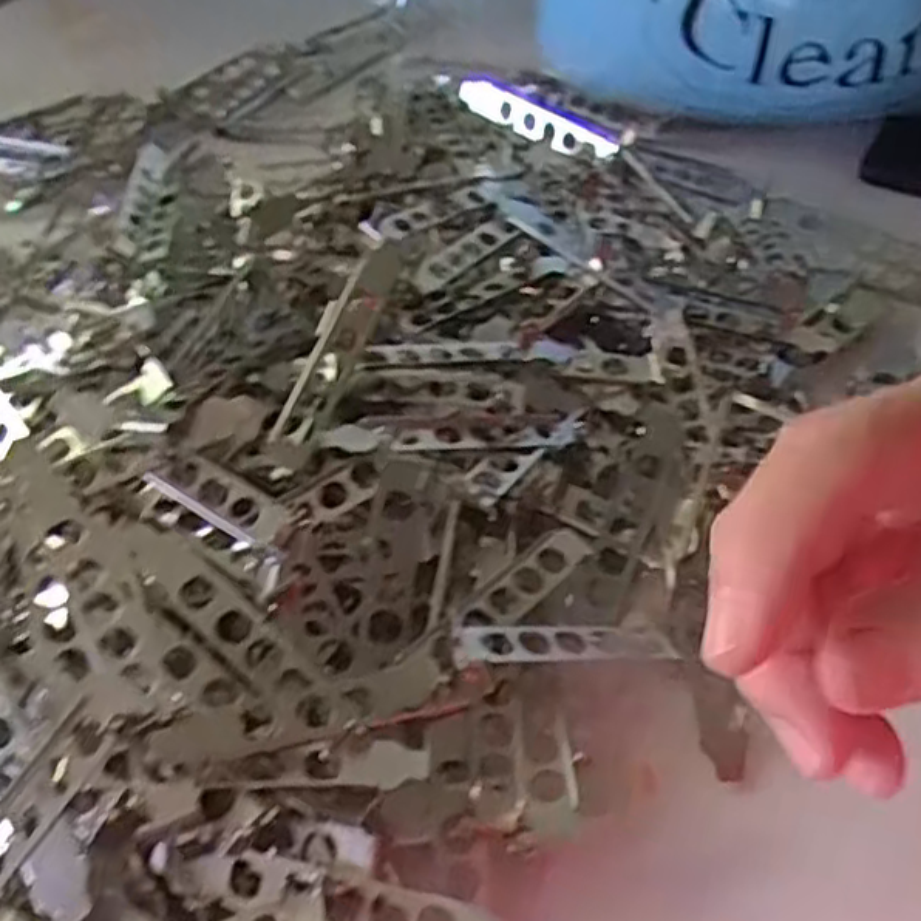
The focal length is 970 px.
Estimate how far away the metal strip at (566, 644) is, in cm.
37.3
